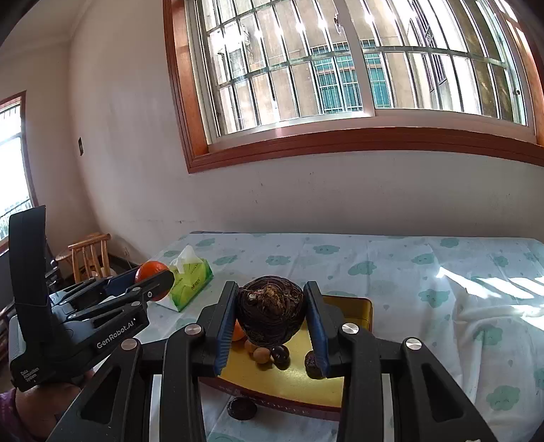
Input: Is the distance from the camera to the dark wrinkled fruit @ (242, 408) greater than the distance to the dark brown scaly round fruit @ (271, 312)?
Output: yes
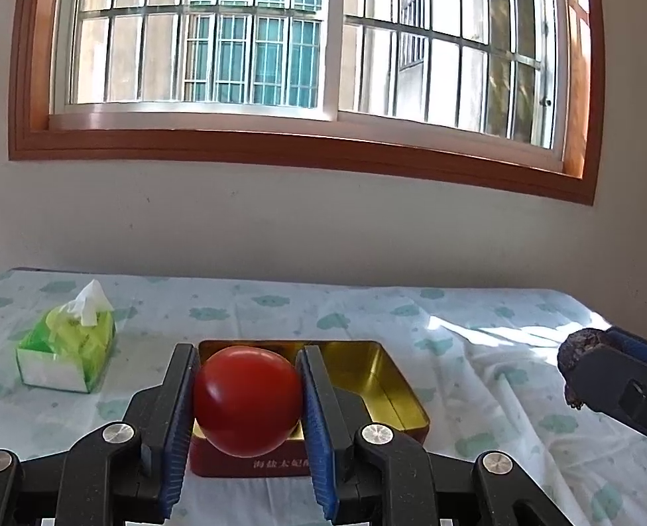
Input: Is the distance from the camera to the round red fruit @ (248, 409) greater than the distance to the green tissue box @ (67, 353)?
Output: no
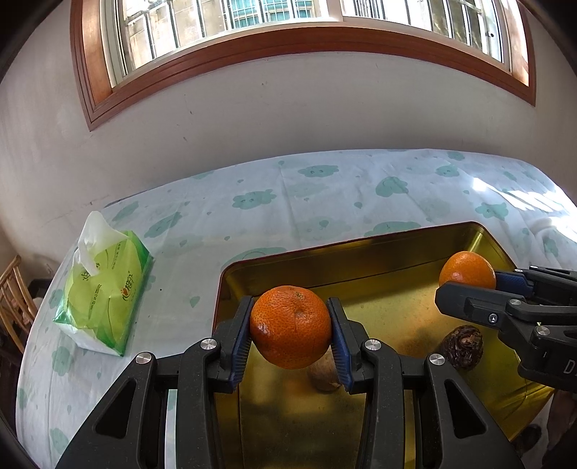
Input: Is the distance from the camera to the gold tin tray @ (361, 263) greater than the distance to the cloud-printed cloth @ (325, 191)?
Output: no
